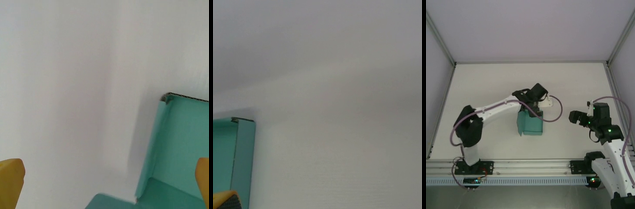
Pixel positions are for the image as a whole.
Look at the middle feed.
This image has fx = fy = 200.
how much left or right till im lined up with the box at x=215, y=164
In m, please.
Close to 0.194 m to the left.
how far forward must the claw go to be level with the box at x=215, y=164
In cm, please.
Something like 18.5 cm.
